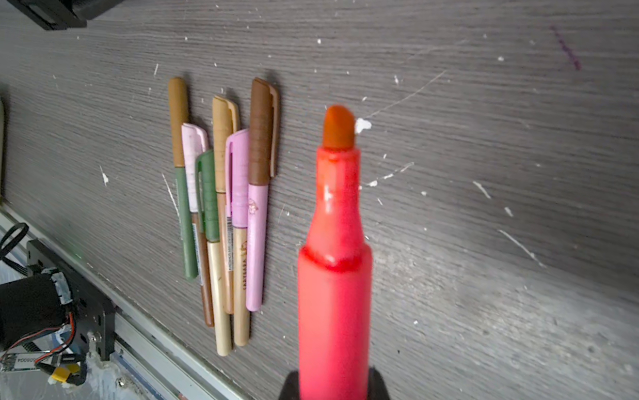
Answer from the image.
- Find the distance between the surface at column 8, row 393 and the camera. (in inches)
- around 24.4 in
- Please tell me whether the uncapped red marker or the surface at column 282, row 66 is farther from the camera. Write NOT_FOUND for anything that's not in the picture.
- the surface at column 282, row 66
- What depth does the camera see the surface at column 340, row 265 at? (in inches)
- around 2.5 in
